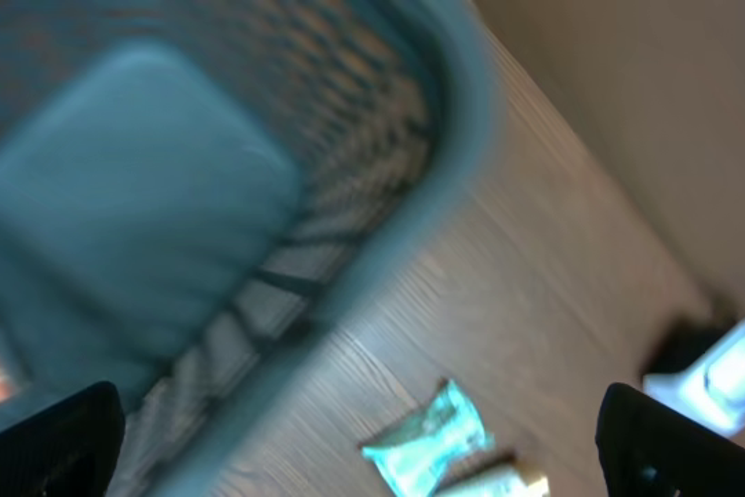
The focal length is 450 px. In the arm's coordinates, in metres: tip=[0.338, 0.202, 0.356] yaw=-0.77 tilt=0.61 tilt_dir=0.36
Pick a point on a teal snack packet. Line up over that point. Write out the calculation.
Teal snack packet: at (414, 450)
Spot straight below the gripper: (287, 352)
Error right in the image ≈ 0.163 m
Error up in the image ≈ -0.133 m
Image right, in the arm's axes = (cos(yaw), sin(yaw)) = (cos(-0.77), sin(-0.77)) = (0.718, -0.696)
Image up, in the arm's axes = (-sin(yaw), cos(yaw)) = (0.696, 0.718)
Move = error right × image right + error up × image up = 0.163 × (0.718, -0.696) + (-0.133) × (0.696, 0.718) = (0.024, -0.209) m
Goal = tip + move = (0.338, 0.202) + (0.024, -0.209) = (0.362, -0.007) m
Distance to move = √(0.024² + (-0.209)²) = 0.210 m
Lined up already (within 0.02 m)? 0.210 ≥ 0.02, so no
